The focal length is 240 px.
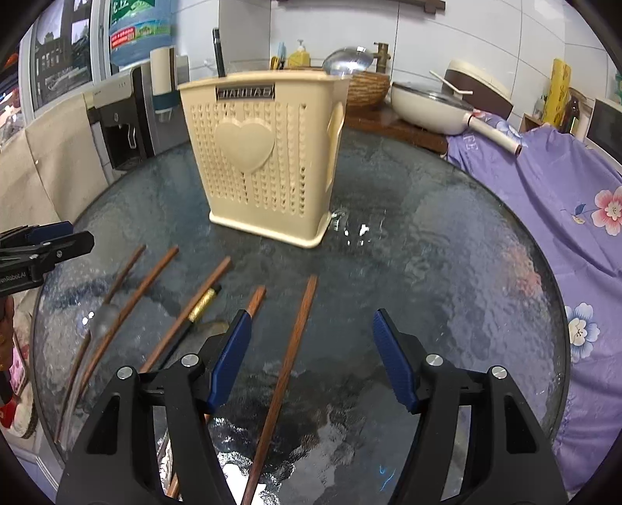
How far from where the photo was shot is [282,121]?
151mm

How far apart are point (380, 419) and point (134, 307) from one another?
0.221 metres

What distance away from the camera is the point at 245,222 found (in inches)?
9.61

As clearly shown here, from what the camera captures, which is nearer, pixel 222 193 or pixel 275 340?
pixel 275 340

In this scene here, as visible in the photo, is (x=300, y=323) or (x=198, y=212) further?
(x=198, y=212)

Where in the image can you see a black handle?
[218, 53]

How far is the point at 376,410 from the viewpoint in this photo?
0.424 ft

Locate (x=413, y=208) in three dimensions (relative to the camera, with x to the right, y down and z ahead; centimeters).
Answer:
(13.8, -5.6, 29.7)

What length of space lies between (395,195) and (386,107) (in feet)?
2.337

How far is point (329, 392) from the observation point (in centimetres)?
14.0

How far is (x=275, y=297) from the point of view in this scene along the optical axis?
0.193m

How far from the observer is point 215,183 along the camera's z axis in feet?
0.723

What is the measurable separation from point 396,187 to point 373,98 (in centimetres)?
51.9

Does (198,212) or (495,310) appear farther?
(198,212)

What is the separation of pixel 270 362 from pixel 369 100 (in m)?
0.786

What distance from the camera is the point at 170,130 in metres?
0.716

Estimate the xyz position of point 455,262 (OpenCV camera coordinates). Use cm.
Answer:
(15.9, 1.4, 22.8)

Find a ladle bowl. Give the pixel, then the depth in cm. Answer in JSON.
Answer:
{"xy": [346, 61], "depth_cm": 16.3}

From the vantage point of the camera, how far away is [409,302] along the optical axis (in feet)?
0.635
